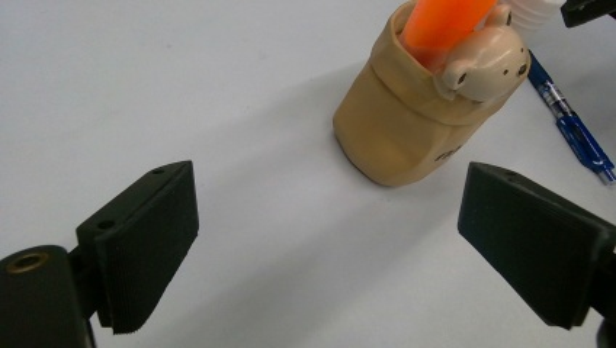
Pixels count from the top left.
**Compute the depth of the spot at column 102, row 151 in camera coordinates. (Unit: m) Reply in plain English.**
Along the camera's viewing axis, the spot at column 102, row 151 is 0.169 meters out.

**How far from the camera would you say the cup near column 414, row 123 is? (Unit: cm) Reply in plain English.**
The depth of the cup near column 414, row 123 is 14.9 centimeters.

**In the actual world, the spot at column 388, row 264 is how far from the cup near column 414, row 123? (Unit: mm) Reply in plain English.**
Straight-line distance, the spot at column 388, row 264 to the cup near column 414, row 123: 76 millimeters.

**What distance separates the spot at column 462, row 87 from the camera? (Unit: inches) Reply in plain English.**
Looking through the camera, the spot at column 462, row 87 is about 4.6 inches away.

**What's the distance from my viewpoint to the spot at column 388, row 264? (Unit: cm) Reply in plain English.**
The distance between the lens and the spot at column 388, row 264 is 17.0 centimeters.

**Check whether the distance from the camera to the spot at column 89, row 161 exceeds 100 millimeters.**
yes

